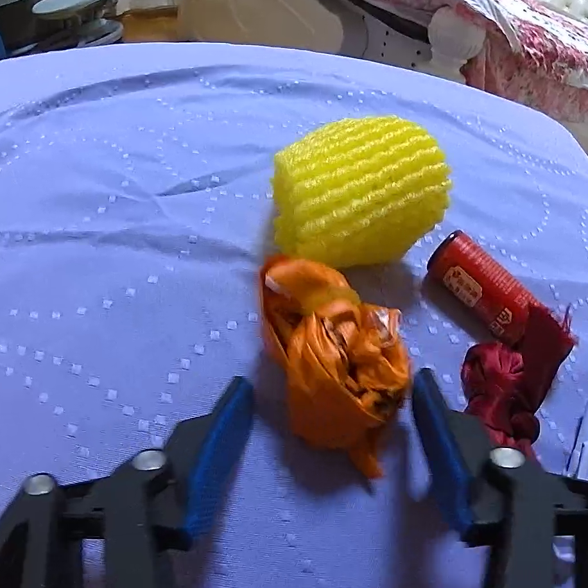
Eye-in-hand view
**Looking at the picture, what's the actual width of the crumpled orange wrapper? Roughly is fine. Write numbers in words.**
Three centimetres

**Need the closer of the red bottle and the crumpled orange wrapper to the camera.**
The crumpled orange wrapper

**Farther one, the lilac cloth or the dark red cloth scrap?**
The lilac cloth

